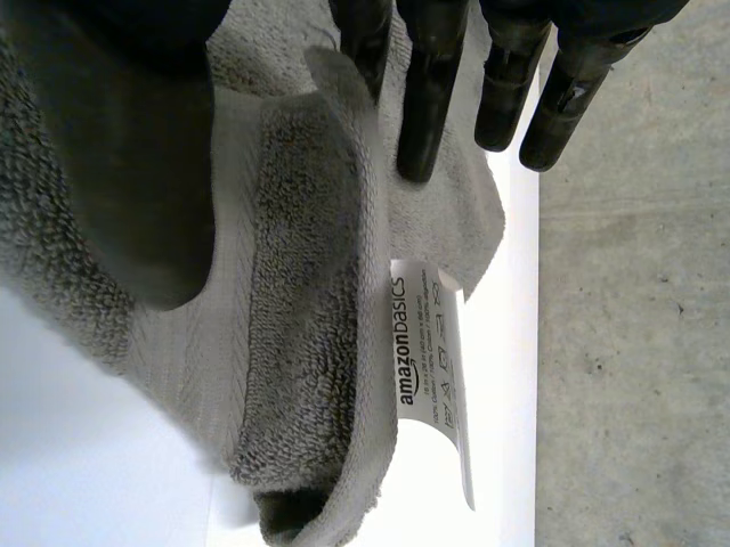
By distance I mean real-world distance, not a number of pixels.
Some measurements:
Pixel <670, 358> and pixel <572, 211> sit about 226 mm from each other.
A string stretched from pixel <130, 452> to pixel <624, 369> would measure 591 mm.
The actual distance between pixel <53, 473> and pixel <673, 425> is close to 621 mm.
Pixel <130, 452> appears at a camera distance of 140 mm.
Pixel <624, 369> has a depth from the camera of 564 mm.
The camera sees pixel <673, 425> at a depth of 526 mm.
